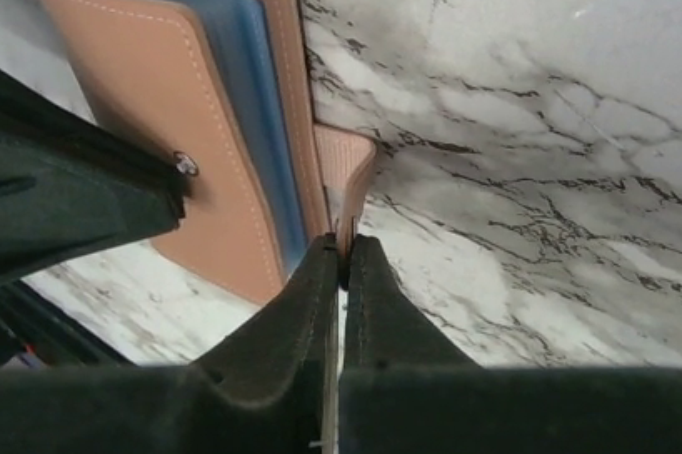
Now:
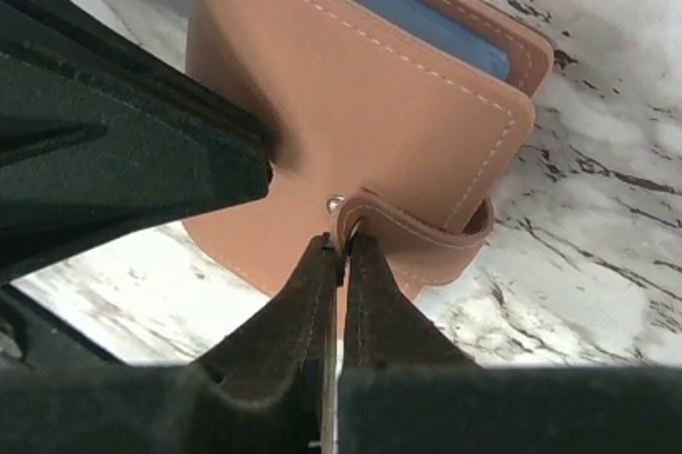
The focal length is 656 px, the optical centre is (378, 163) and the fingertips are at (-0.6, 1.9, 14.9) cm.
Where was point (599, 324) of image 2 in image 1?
[476, 294]
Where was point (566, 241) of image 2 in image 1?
[421, 213]
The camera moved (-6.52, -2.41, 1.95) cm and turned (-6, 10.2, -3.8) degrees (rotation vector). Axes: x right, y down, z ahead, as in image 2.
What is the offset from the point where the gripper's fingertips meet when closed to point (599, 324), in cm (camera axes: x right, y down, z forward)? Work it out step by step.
In image 1: (476, 294)
Lens distortion: small
Corrected for the turn = (476, 294) rotated by (6, -10.2, 3.8) degrees = (351, 225)
Shift in x = 351 - 599 = -248 px
Pixels from centre = 351 - 378 = -27 px
Depth = (focal length * move right - pixels from centre * move ahead) / shift = (656 * (-6.52) - (-27) * 1.95) / (-248) = (-4277.12 - (-52.65)) / (-248) = -4224.47 / (-248) = 17.0 cm
Right of the camera = (x - centre x) * depth / focal length = (599 - 378) * 17.0 / 656 = 5.7 cm
Down from the camera = (y - centre y) * depth / focal length = (324 - 163) * 17.0 / 656 = 4.2 cm
From the fingertips = (right, down, depth) - fingertips = (5.7, 4.2, 17.0) - (-0.6, 1.9, 14.9) = (6.3, 2.3, 2.1) cm
Would the fingertips close on that exact spot? no
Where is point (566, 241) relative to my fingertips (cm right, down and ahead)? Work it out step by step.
In image 1: (421, 213)
Lens distortion: small
Corrected for the turn = (421, 213) rotated by (6, -10.2, 3.8) degrees = (303, 143)
Shift in x = 303 - 566 = -263 px
Pixels from centre = 303 - 378 = -75 px
Depth = (focal length * move right - pixels from centre * move ahead) / shift = (656 * (-6.52) - (-75) * 1.95) / (-263) = (-4277.12 - (-146.25)) / (-263) = -4130.87 / (-263) = 15.7 cm
Right of the camera = (x - centre x) * depth / focal length = (566 - 378) * 15.7 / 656 = 4.5 cm
Down from the camera = (y - centre y) * depth / focal length = (241 - 163) * 15.7 / 656 = 1.9 cm
From the fingertips = (right, down, depth) - fingertips = (4.5, 1.9, 15.7) - (-0.6, 1.9, 14.9) = (5.1, 0.0, 0.8) cm
Would the fingertips close on that exact spot? no
